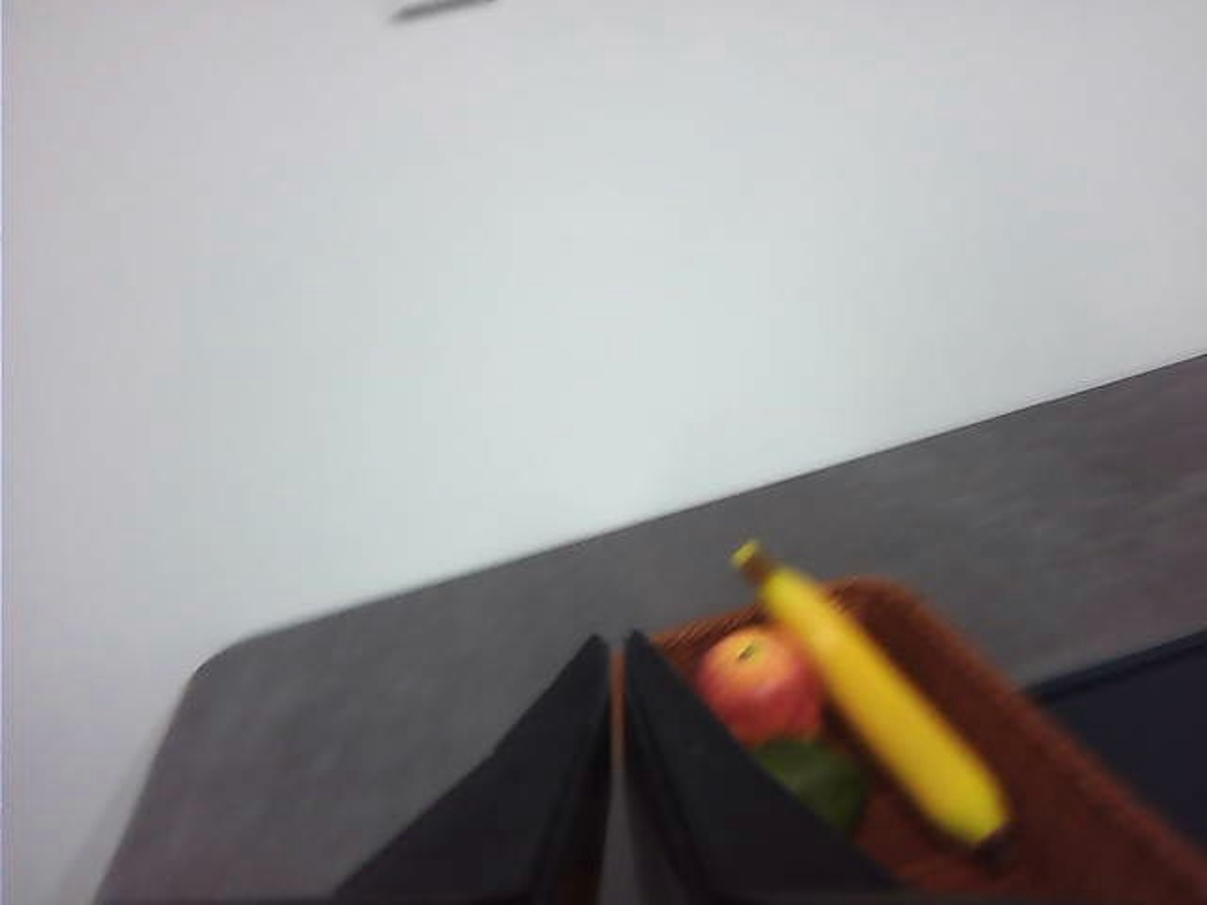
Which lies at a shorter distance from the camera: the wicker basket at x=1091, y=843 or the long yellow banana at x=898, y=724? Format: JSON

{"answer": "wicker basket"}

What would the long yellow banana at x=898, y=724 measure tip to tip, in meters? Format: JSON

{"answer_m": 0.186}

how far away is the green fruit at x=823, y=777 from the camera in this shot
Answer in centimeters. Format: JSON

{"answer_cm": 40.6}

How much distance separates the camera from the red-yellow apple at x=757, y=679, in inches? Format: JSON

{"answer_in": 17.8}

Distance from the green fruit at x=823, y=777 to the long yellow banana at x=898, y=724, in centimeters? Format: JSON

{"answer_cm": 5.5}

